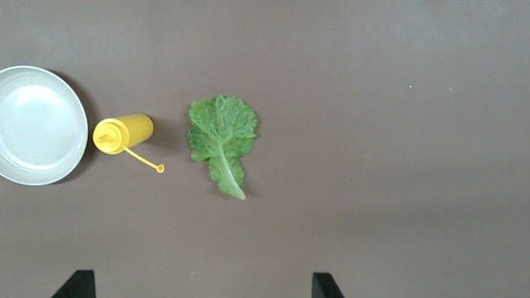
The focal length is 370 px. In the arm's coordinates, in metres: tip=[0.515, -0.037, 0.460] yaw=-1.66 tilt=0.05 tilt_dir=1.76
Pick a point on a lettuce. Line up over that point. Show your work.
Lettuce: pixel (224, 140)
Where the gripper would land: (236, 147)
Offset right in the picture ≈ -0.018 m
Offset up in the picture ≈ 0.011 m
Picture right, in the arm's axes = (cos(yaw), sin(yaw)) = (cos(-1.66), sin(-1.66)) = (-0.089, -0.996)
Picture up, in the arm's axes = (-sin(yaw), cos(yaw)) = (0.996, -0.089)
Move = offset right · picture right + offset up · picture up = -0.018 · (-0.089, -0.996) + 0.011 · (0.996, -0.089) = (0.013, 0.017) m
Target = tip + move = (0.515, -0.037) + (0.013, 0.017) = (0.528, -0.020) m
Distance to move = √(0.013² + 0.017²) = 0.021 m
Lined up before the move (within 0.02 m)? 0.021 ≥ 0.02, so no
